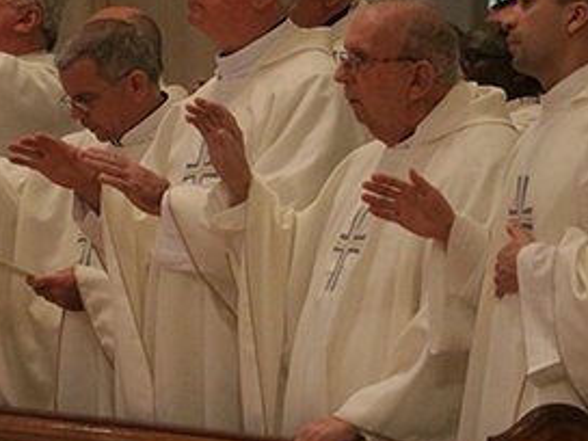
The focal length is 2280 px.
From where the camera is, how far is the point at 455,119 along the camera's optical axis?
15.5 ft

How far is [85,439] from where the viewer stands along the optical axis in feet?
15.4

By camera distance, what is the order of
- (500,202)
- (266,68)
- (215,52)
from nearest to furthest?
(500,202), (266,68), (215,52)

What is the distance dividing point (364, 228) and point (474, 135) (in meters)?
0.30

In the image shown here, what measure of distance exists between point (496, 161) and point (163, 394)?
980 mm

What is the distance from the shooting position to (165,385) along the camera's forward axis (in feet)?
16.8

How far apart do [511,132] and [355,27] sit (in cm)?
40

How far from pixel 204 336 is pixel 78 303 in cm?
43

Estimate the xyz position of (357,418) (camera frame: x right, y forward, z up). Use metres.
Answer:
(0.12, 4.37, -0.38)

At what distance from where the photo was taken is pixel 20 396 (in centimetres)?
566

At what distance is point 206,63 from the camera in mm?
8341

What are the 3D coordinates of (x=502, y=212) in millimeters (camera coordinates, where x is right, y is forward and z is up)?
(401, 4438, 15)

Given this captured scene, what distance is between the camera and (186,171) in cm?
536

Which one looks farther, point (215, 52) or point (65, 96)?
point (215, 52)

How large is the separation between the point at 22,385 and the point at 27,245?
0.38 meters

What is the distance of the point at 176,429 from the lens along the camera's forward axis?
4.55 meters

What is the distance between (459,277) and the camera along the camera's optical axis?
4.40 m

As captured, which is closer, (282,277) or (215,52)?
(282,277)

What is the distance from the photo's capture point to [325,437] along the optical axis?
423 centimetres

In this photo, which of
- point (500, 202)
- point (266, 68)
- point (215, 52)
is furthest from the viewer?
point (215, 52)

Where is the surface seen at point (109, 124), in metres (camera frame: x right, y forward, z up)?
(-0.45, 5.56, 0.23)

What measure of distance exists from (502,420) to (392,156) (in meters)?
0.77
